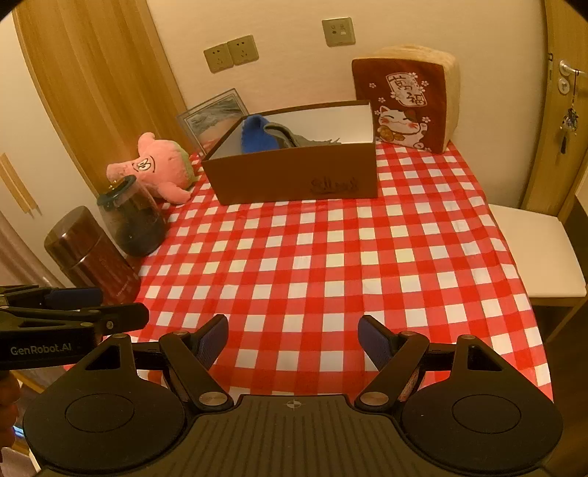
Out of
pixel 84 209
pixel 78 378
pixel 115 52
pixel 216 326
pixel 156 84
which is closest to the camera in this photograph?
pixel 78 378

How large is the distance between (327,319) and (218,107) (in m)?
0.713

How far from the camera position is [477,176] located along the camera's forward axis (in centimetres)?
85.5

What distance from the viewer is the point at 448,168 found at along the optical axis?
510 mm

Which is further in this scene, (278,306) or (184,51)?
(184,51)

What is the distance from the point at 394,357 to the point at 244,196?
0.525m

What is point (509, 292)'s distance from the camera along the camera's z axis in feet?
0.968

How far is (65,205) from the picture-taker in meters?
0.437

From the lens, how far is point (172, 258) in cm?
51.5

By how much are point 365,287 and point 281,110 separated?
0.503 meters

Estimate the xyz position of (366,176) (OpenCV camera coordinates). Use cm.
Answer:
(13.0, -13.7, 46.6)

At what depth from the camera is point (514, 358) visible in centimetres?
23.6

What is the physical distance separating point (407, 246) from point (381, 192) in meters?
0.150

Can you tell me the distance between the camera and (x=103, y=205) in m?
0.442

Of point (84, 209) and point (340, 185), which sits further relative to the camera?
point (340, 185)

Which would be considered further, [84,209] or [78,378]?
[84,209]

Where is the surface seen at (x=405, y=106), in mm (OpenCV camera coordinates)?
(253, -332, 521)

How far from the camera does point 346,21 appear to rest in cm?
56.0

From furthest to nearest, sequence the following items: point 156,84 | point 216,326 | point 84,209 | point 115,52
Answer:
point 156,84 > point 115,52 > point 84,209 > point 216,326

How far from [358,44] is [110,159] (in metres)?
0.745

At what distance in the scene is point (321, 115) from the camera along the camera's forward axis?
2.038 feet

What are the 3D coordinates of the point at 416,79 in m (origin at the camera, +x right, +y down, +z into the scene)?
(0.259, -0.369, 0.456)

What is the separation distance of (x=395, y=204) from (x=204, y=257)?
36.9 centimetres
